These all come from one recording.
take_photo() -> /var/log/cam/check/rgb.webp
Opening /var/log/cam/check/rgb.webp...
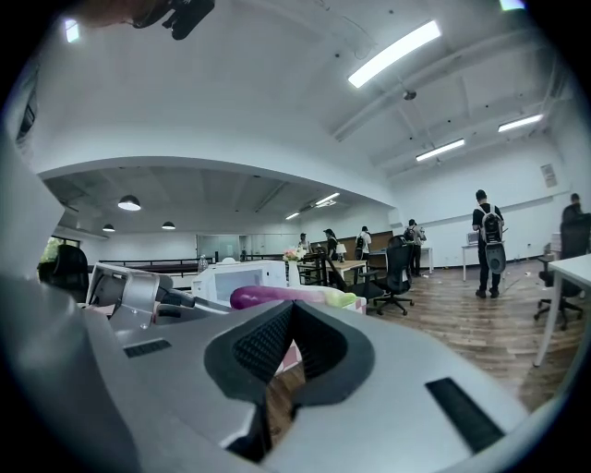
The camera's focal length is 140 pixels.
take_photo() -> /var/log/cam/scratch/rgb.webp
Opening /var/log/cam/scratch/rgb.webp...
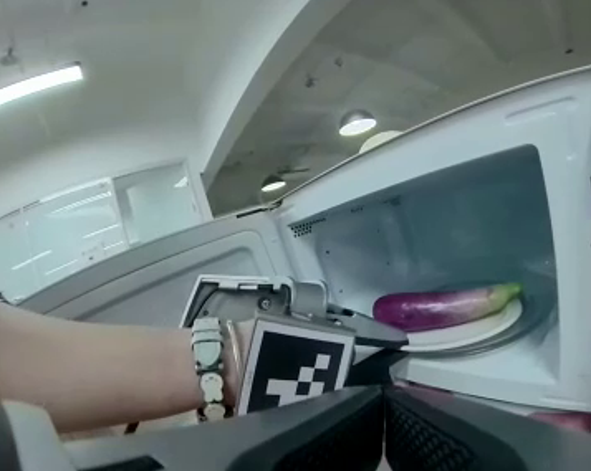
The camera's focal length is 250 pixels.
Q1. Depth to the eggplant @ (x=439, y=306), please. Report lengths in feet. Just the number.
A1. 0.7

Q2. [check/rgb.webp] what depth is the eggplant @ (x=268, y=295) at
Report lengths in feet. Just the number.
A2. 0.6

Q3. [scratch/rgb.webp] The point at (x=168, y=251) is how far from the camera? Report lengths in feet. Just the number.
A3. 0.9

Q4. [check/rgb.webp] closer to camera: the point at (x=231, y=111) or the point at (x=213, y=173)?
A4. point at (x=231, y=111)

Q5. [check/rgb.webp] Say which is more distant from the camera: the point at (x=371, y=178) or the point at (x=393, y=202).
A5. point at (x=393, y=202)

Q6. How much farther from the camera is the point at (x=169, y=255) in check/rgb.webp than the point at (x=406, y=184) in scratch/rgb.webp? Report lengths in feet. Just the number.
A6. 13.4

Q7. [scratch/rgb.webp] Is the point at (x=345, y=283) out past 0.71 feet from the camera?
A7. Yes.

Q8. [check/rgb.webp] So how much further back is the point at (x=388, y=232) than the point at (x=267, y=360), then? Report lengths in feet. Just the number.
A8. 13.8

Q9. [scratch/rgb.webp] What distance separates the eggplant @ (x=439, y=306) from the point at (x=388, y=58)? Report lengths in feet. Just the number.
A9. 13.4

